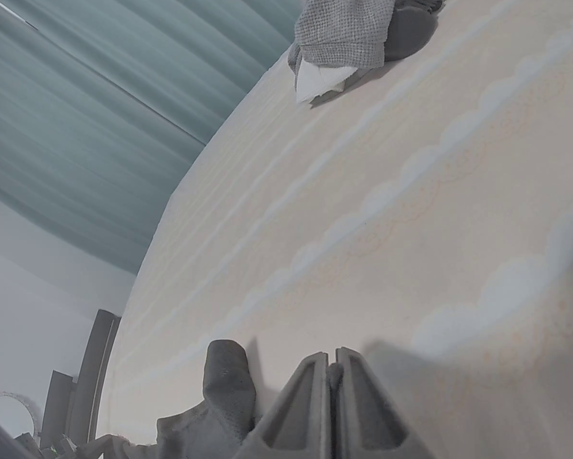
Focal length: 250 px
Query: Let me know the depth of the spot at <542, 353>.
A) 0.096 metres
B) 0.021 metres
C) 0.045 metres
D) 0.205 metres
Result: C
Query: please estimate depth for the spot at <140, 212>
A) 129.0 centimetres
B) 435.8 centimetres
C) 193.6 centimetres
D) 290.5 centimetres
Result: C
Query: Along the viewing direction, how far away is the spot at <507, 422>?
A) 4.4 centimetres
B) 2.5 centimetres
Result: A
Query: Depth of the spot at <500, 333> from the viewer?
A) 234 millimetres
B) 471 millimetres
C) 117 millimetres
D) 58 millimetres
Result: D
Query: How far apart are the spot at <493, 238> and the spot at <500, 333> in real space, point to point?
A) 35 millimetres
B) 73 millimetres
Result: A
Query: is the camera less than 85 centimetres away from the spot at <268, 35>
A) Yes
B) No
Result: B
